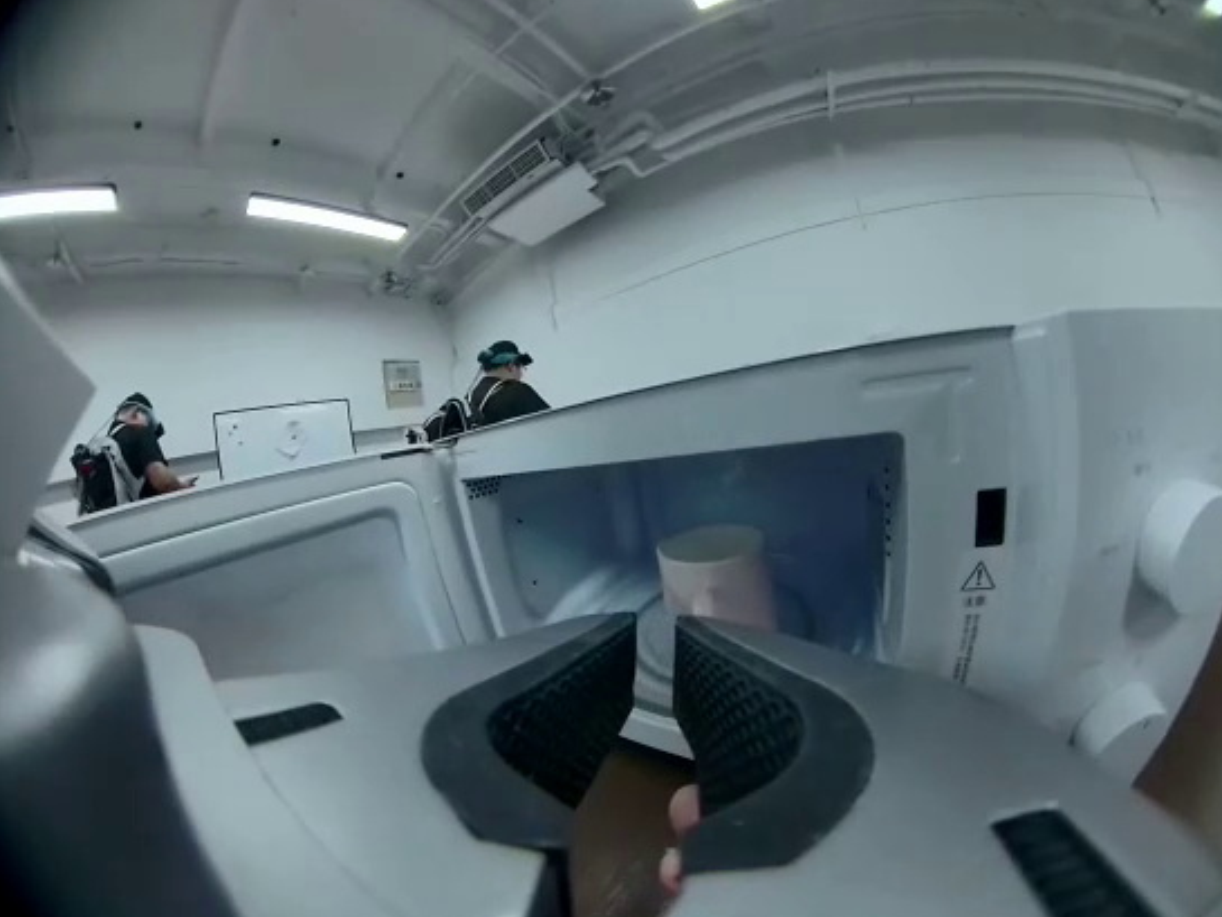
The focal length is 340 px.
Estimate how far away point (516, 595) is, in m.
0.281
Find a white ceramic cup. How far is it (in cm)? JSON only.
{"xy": [711, 568], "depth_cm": 20.6}
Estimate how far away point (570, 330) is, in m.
2.852
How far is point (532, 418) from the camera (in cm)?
18.8
